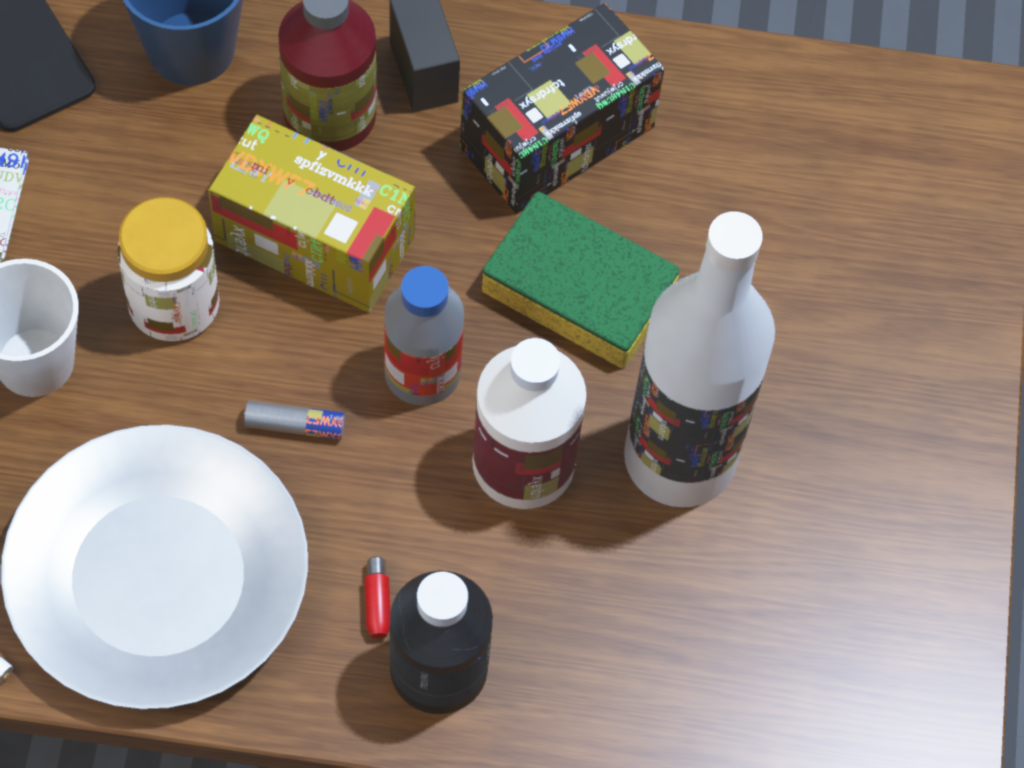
(1) What's the straight distance from the battery at (294, 419) over to the jar at (168, 269) in m?
Solution: 0.13 m
(2) How far off is the box at (312, 213) from whoever took this picture in m?
Solution: 1.70 m
(3) So how far away from us is the spot at (351, 65) in this picture in m?
Solution: 1.71 m
(4) Let me know the depth of the spot at (270, 557). Answer in m.
Solution: 1.65 m
(5) distance from camera to the spot at (152, 255) in m?
Solution: 1.65 m
(6) Estimate how far from the lens the jar at (168, 269) is. Answer in m.
Solution: 1.64 m
(7) Depth of the bottle at (440, 641) from the viewer in m?
Solution: 1.53 m
